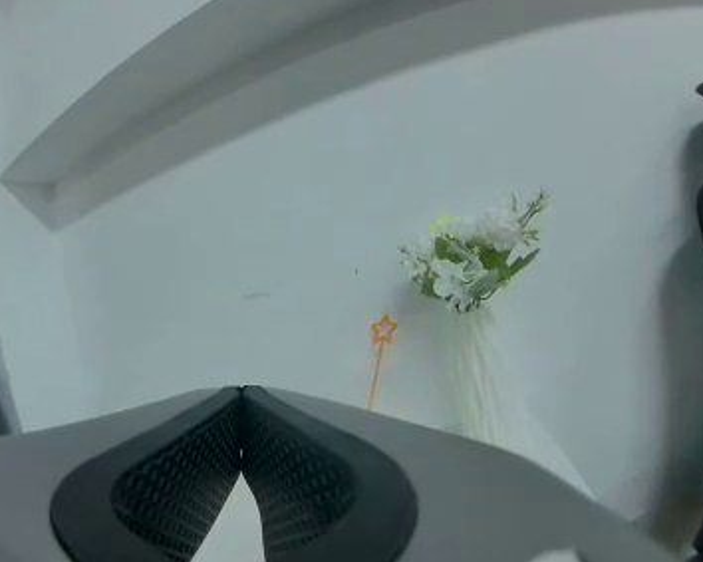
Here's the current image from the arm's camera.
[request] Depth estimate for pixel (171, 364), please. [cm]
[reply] 52.9
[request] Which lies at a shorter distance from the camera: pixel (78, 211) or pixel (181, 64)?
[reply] pixel (181, 64)
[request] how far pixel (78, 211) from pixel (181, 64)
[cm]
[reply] 46.9
